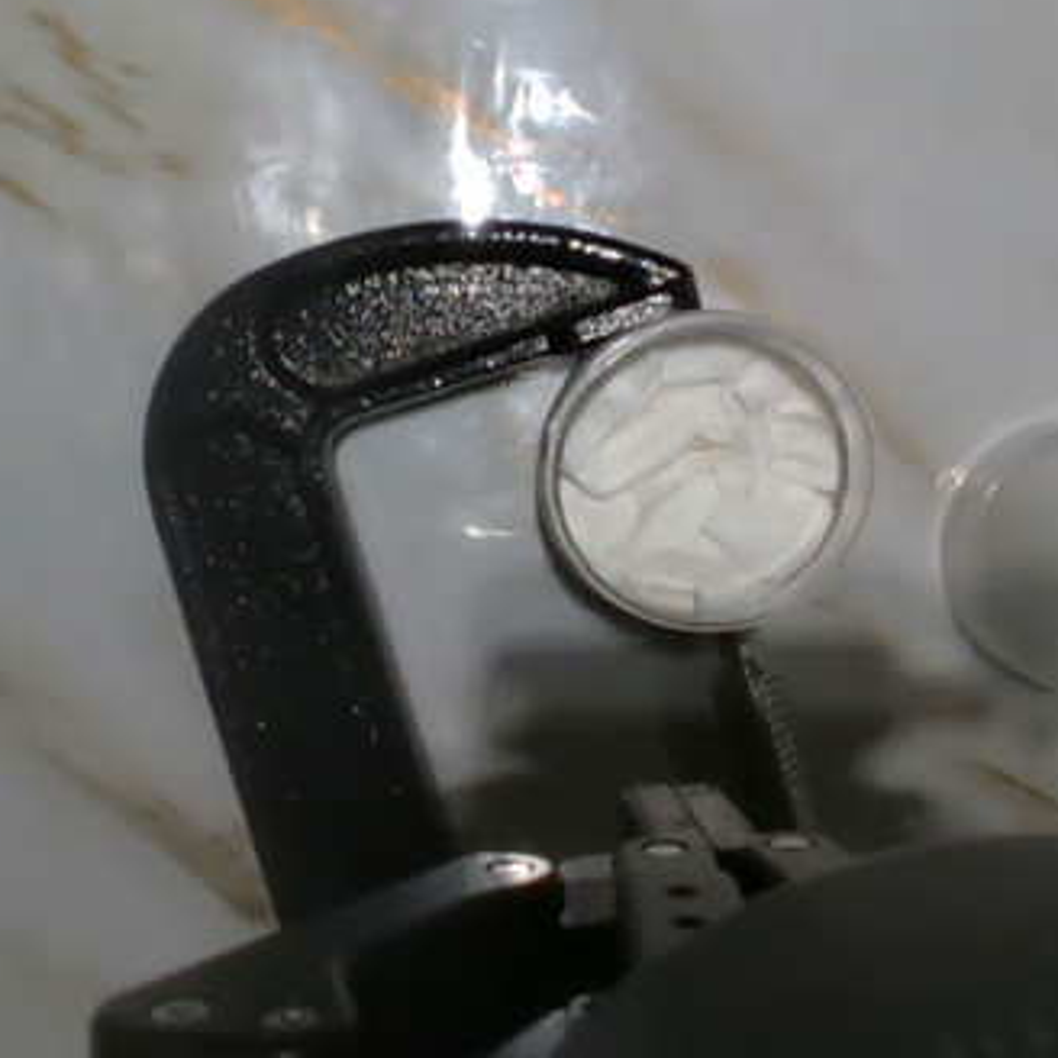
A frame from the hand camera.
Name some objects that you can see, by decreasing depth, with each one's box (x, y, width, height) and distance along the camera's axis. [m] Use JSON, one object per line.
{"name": "white pill", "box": [619, 574, 81, 42], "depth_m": 0.302}
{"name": "white pill", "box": [629, 474, 94, 84], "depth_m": 0.302}
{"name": "white pill", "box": [623, 535, 106, 55], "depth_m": 0.301}
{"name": "white pill", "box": [632, 448, 94, 71], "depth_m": 0.301}
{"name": "white pill", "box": [713, 442, 61, 58], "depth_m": 0.301}
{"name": "white pill", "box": [561, 481, 78, 77], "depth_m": 0.301}
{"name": "white pill", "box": [700, 487, 132, 87], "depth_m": 0.301}
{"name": "white pill", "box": [571, 403, 126, 94], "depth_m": 0.300}
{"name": "white pill", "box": [690, 384, 62, 68], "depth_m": 0.300}
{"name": "white pill", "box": [700, 574, 74, 45], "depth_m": 0.300}
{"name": "white pill", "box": [768, 416, 74, 78], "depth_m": 0.299}
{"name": "white pill", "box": [771, 497, 64, 80], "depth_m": 0.299}
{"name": "white pill", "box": [564, 355, 97, 103], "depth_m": 0.297}
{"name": "white pill", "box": [732, 358, 58, 58], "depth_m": 0.297}
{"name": "white pill", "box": [658, 345, 103, 42], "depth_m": 0.296}

